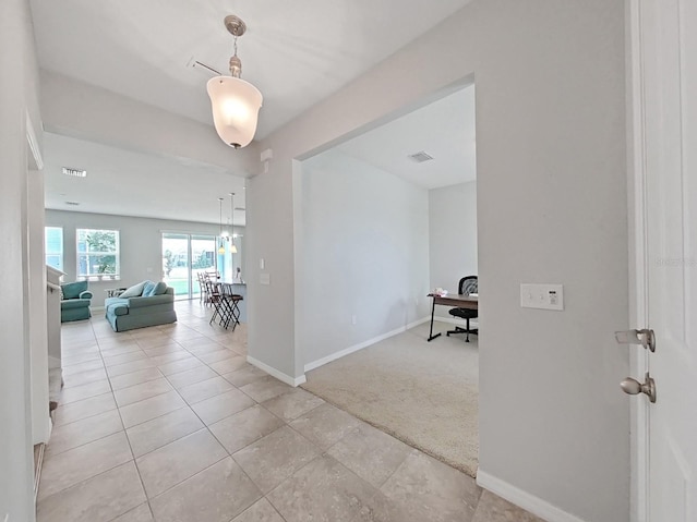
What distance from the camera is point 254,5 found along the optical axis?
1471 millimetres

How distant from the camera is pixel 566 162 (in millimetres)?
1196

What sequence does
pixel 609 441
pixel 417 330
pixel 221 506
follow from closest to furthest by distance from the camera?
pixel 609 441 < pixel 221 506 < pixel 417 330

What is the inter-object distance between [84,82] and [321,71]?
186 centimetres

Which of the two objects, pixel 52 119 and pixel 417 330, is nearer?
pixel 52 119

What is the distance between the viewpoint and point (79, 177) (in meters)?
4.27

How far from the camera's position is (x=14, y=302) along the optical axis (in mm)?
934

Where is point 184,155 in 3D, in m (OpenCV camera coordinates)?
(-1.60, -1.04, 2.56)

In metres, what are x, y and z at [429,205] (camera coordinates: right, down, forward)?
(1.68, -1.16, 5.43)

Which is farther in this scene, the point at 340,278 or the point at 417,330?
the point at 417,330

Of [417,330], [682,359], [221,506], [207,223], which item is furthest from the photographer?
[207,223]

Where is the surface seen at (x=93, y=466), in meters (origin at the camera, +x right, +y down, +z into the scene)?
(-1.58, 1.28, 1.62)

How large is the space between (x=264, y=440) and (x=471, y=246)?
454cm

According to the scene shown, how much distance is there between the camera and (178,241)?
8.83 m

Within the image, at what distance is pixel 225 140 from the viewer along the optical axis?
1.48 m

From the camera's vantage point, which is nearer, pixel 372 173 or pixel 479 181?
pixel 479 181

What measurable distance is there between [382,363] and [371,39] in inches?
121

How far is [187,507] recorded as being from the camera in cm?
135

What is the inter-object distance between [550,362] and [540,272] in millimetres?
428

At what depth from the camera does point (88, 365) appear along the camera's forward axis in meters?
3.24

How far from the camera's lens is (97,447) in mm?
1794

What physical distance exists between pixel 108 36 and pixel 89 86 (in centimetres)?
67

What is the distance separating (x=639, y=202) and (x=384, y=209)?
342cm
